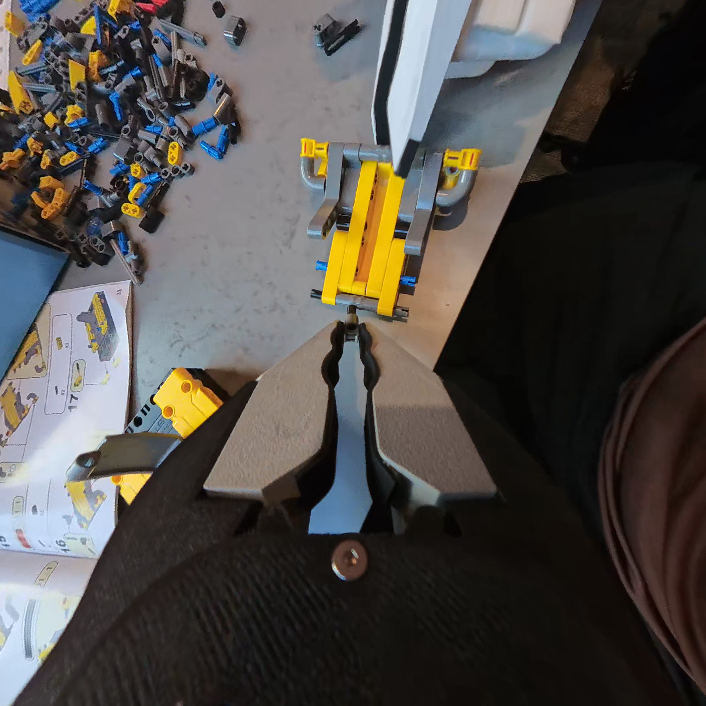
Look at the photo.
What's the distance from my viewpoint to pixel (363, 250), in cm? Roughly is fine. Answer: approximately 16 centimeters
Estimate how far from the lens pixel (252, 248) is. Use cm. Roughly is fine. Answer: approximately 19 centimeters
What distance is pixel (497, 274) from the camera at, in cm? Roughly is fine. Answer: approximately 25 centimeters
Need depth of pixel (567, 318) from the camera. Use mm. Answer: approximately 230 millimeters
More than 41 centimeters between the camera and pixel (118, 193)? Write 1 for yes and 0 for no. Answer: 0
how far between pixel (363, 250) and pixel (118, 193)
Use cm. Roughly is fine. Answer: approximately 18 centimeters
